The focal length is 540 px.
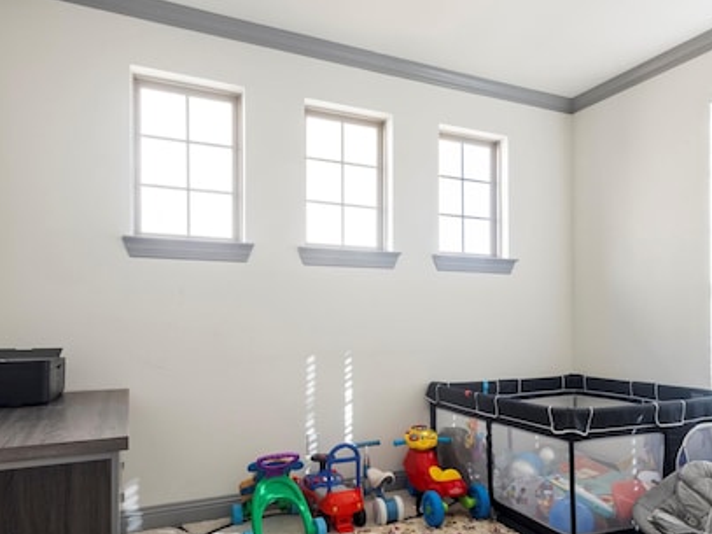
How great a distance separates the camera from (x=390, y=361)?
131 inches

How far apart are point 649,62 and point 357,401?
2.83m

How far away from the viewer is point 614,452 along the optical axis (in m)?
2.48

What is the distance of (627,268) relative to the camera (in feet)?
11.7

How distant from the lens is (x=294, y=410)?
306 centimetres

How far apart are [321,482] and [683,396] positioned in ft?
7.04

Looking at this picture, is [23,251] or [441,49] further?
[441,49]

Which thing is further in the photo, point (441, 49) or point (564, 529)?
point (441, 49)

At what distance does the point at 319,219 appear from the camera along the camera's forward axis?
3.30 meters

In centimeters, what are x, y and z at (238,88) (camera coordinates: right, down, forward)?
(-65, -99, 307)

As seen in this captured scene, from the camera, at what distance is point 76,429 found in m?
1.64

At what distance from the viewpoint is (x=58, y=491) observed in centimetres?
226

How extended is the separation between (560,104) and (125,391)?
348cm

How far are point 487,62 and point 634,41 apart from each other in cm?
87

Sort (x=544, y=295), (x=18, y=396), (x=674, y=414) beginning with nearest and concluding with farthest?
(x=18, y=396) → (x=674, y=414) → (x=544, y=295)

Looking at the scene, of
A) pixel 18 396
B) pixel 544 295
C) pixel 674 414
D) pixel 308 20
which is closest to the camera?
pixel 18 396

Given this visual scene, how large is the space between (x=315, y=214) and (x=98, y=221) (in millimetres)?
1171

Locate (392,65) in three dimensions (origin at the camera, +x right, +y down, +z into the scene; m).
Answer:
(0.24, -1.26, 3.41)

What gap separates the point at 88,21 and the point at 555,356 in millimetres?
3551

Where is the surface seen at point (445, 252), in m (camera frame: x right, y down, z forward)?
(0.60, -0.09, 3.58)

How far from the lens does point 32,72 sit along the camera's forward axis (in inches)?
105

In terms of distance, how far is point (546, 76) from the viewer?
3.67 meters

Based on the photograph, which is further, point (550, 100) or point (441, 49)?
point (550, 100)
